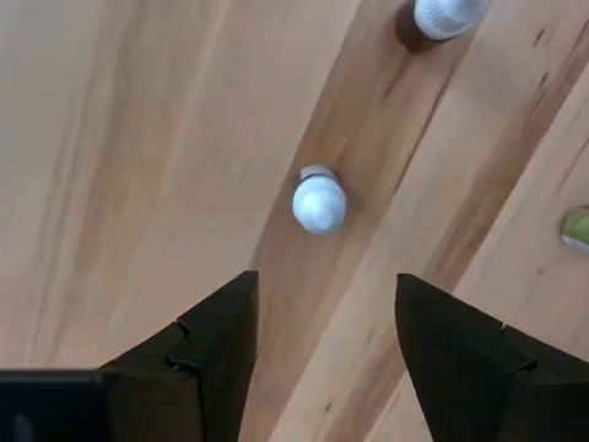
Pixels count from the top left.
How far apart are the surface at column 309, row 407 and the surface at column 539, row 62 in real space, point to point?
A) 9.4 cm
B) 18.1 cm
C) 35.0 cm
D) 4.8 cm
B
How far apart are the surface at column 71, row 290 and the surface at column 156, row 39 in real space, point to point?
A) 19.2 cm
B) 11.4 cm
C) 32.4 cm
B
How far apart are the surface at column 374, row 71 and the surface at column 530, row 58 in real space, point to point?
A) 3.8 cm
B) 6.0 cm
B
